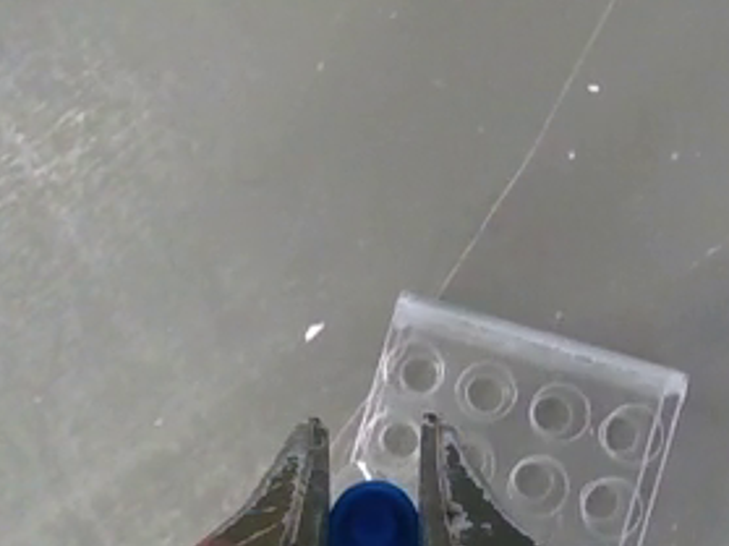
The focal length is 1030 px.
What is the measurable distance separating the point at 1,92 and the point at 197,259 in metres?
0.081

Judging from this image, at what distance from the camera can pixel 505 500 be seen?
0.253 meters

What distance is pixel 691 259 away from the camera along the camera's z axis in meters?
0.286

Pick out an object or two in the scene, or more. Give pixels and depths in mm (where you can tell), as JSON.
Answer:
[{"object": "clear grid rack", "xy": [544, 437]}, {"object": "blue-capped vial", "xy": [374, 534], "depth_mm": 127}]

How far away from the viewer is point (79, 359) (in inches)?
11.91

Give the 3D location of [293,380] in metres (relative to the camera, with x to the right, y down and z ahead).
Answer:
(-0.020, 0.031, 0.294)

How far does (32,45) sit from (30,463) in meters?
0.126

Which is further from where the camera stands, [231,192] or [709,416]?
[231,192]

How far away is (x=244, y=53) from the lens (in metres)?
0.309

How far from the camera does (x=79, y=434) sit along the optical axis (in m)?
0.300

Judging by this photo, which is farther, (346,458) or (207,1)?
(207,1)

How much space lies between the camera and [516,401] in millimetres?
256

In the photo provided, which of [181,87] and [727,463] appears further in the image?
[181,87]

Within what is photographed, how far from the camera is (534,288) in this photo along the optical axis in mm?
290

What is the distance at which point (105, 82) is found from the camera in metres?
0.313

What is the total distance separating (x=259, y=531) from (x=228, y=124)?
22.0 centimetres

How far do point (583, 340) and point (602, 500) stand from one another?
5.2 centimetres

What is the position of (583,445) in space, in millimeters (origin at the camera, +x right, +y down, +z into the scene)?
(55, 43, 252)
